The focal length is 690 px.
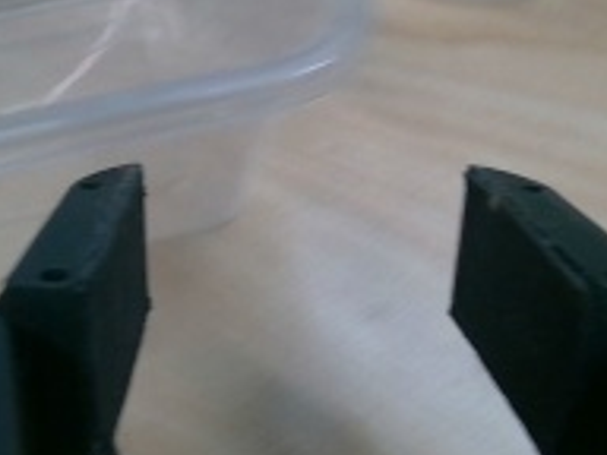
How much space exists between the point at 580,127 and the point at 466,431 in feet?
0.285

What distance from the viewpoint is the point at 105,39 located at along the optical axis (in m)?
0.183

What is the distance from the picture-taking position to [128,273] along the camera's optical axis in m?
0.089

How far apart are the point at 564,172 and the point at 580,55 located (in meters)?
0.042

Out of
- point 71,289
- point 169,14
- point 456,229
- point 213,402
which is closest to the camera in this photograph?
point 71,289

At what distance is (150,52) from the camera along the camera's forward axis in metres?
0.182

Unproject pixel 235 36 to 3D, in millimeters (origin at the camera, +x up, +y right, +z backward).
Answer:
(53, -19, -187)

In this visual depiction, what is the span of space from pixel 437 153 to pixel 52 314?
0.399 ft

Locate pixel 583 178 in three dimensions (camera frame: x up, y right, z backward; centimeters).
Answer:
(1.2, 6.8, -17.3)

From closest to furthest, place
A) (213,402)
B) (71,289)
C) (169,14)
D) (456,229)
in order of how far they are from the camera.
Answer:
(71,289) → (213,402) → (456,229) → (169,14)

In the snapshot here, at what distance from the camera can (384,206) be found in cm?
16.4

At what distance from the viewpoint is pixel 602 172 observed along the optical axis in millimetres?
174

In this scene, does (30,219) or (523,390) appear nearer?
(523,390)

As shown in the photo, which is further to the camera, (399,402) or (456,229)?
(456,229)

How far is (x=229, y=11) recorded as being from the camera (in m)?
0.192

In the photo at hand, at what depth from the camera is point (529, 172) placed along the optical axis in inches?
6.78

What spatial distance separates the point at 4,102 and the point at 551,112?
0.141m

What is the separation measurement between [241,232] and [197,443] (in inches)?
1.87

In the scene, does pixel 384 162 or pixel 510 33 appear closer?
pixel 384 162

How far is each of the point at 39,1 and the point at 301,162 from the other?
0.092 metres

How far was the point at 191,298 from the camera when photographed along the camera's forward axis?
0.483 feet

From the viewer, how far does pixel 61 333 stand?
0.231ft

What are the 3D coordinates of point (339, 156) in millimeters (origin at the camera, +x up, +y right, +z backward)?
(18, 8, -170)
